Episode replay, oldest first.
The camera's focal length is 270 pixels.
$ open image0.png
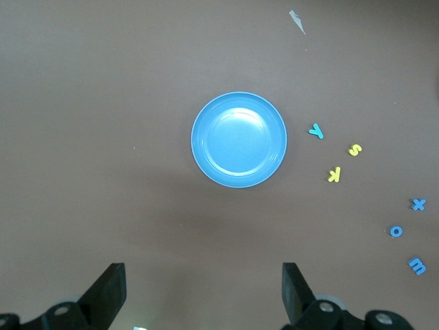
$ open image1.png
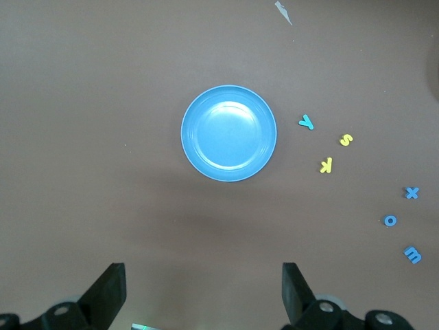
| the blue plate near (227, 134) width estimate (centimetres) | 20.0 |
